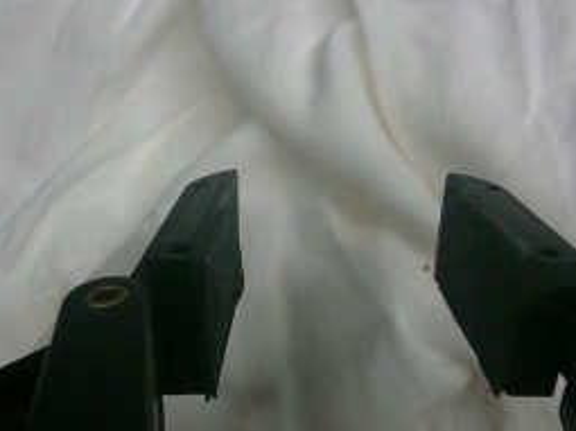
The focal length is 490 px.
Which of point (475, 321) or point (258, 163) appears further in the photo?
point (258, 163)

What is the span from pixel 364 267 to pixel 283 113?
0.055 m

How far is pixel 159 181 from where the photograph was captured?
16.9cm

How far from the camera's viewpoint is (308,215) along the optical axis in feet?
0.528

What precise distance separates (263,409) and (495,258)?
8.3cm

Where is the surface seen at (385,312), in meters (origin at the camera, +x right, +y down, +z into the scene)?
(0.027, 0.027, 0.138)

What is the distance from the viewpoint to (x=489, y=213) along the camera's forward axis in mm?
85

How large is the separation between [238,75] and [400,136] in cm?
5.7

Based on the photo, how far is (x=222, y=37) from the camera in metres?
0.162

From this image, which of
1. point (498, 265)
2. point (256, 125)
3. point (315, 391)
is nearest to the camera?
point (498, 265)

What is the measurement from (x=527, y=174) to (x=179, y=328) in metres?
0.126

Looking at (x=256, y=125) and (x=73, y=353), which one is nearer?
(x=73, y=353)

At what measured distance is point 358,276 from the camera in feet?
0.483

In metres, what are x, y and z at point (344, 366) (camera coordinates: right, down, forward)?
(0.015, 0.041, 0.134)

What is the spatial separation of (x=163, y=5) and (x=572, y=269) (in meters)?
0.167

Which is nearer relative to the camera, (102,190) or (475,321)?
(475,321)

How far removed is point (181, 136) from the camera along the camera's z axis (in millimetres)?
175

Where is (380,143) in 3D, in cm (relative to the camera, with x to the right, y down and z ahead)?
(2.8, -2.2, 14.9)

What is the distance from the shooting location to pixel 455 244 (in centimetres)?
9.7

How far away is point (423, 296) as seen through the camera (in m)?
0.140

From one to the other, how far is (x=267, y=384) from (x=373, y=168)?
70mm

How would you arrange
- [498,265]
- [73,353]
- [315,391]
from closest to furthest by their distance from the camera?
[73,353]
[498,265]
[315,391]

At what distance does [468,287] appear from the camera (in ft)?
0.299
